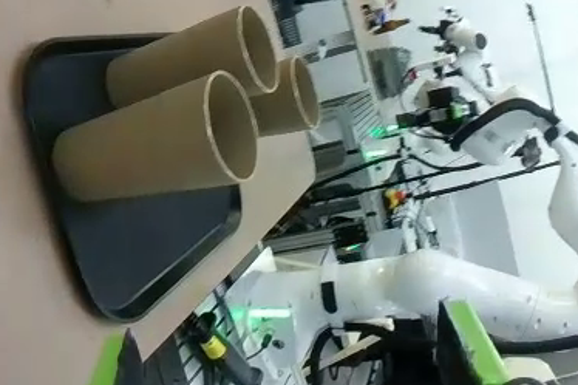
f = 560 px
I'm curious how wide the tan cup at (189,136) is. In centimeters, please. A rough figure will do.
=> 7
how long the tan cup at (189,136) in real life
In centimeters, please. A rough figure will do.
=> 17
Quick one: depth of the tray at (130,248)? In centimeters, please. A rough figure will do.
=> 52
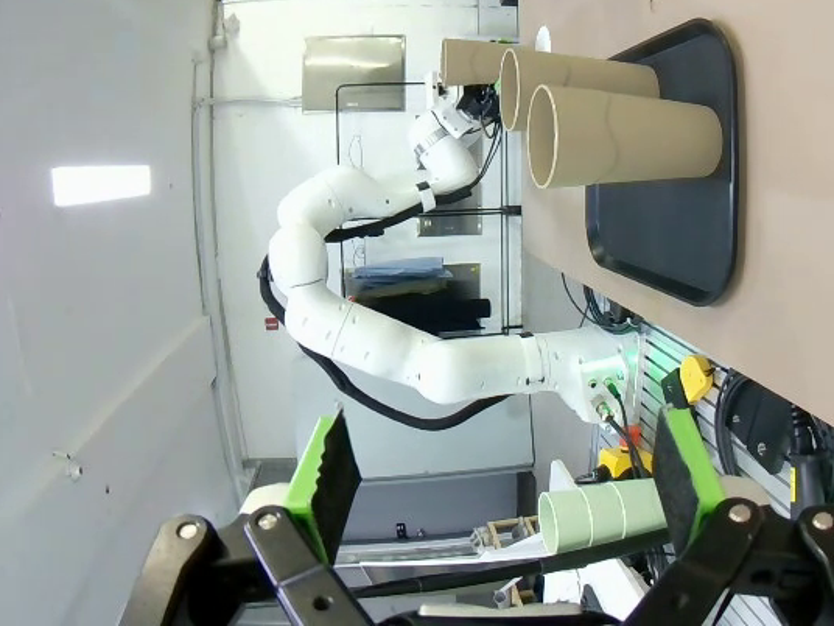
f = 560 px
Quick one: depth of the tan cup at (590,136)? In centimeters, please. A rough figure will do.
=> 42
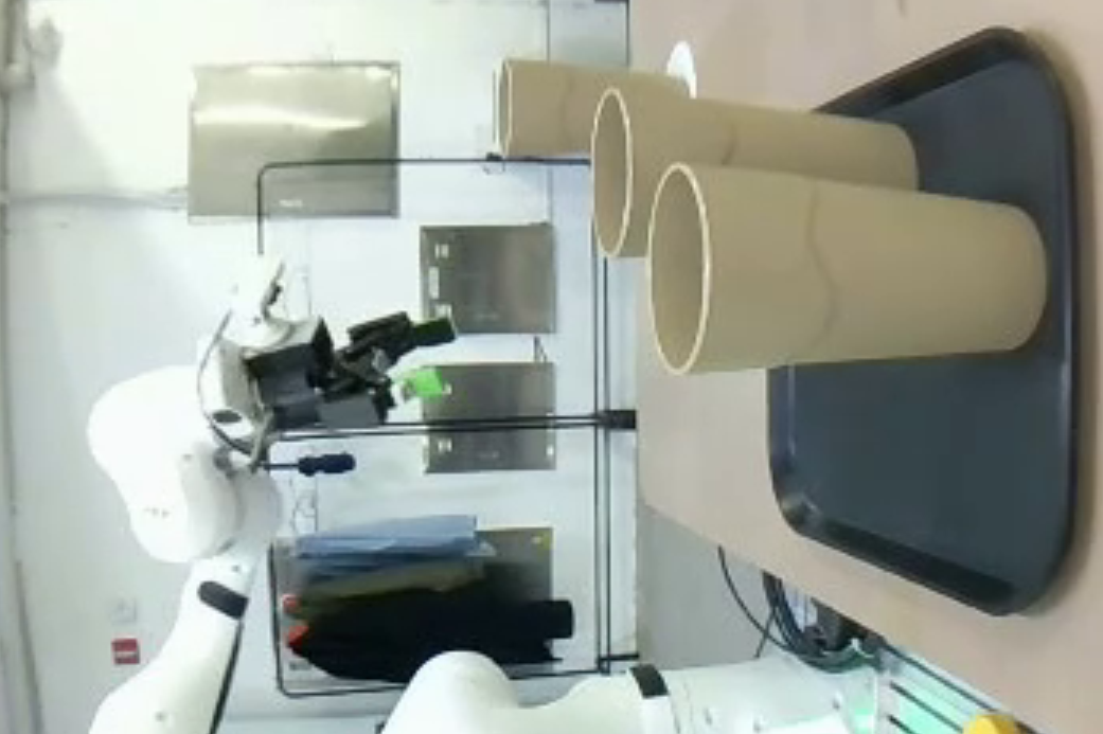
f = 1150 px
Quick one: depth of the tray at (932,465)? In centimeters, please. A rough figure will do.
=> 57
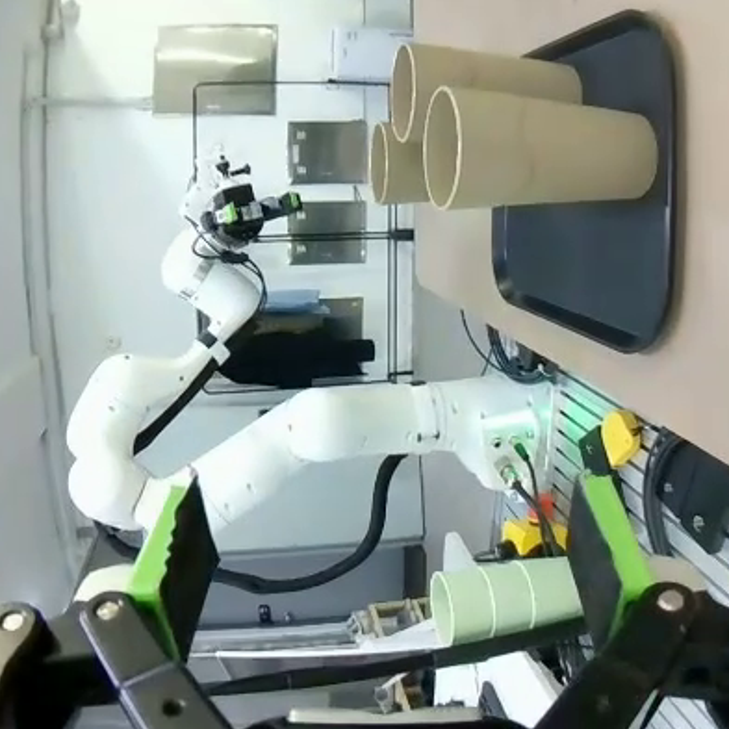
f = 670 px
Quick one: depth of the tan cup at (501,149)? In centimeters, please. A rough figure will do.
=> 42
